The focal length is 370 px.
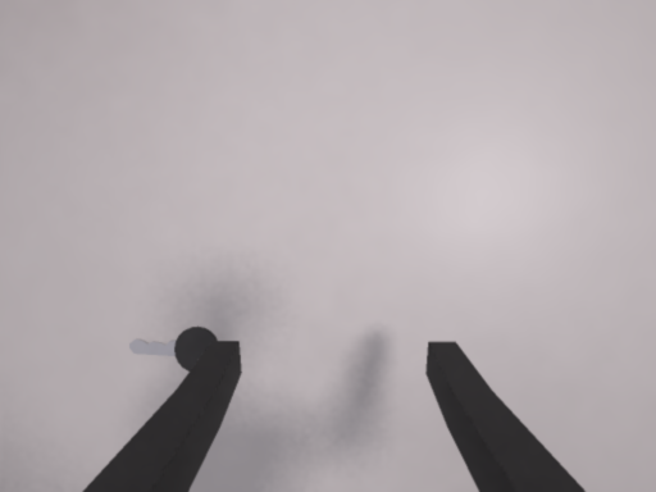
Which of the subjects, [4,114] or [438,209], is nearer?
[438,209]

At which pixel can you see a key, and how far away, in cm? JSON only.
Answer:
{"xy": [178, 347], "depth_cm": 20.8}

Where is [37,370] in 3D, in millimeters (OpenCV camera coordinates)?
(-173, 74, 221)

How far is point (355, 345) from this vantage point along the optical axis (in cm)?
19.9

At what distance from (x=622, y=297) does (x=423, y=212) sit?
105 millimetres

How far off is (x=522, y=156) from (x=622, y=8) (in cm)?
8.6

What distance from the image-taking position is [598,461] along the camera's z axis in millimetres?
185

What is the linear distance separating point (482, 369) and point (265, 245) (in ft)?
0.431

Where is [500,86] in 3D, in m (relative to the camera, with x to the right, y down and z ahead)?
(0.088, -0.082, 0.190)

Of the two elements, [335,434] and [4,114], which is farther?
[4,114]

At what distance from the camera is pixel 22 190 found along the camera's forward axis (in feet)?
0.728

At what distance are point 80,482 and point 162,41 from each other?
26.0 cm

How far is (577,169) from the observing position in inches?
7.32

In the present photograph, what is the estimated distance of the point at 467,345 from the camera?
192 millimetres

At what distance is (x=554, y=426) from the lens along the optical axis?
18.8 centimetres

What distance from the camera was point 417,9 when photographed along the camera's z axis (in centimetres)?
19.5

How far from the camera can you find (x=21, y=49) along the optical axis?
0.728ft
